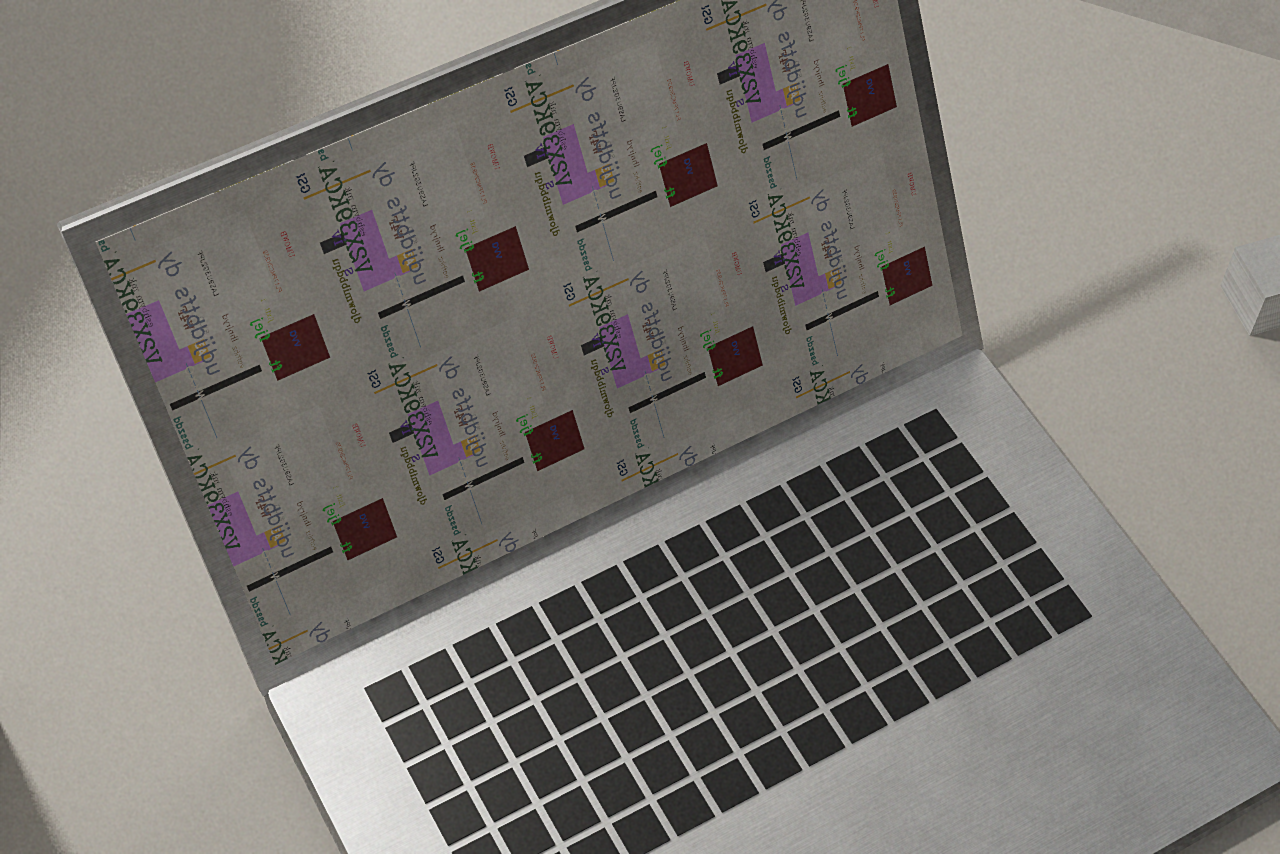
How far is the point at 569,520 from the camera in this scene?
2.780 feet

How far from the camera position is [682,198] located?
0.813m

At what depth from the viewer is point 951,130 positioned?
98.3cm

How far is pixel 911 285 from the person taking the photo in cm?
87.5

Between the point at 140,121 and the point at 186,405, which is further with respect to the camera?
the point at 140,121

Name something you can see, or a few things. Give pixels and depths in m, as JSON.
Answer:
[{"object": "laptop", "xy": [653, 465], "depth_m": 0.855}]

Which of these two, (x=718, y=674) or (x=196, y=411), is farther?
(x=718, y=674)

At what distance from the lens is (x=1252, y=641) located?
84.2 centimetres

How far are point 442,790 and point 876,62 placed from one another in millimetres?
325

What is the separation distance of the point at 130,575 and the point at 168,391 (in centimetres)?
13.5

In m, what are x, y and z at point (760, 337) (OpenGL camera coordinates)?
(0.048, 0.036, -0.853)

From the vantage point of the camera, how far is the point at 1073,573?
84.5 centimetres

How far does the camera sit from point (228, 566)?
2.595 feet

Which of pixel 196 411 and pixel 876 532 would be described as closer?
pixel 196 411

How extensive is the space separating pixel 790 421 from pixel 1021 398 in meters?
0.100

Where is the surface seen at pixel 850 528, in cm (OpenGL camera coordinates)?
(8.5, -4.1, -85.5)

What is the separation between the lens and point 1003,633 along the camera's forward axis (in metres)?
0.830

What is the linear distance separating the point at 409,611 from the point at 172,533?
0.112m
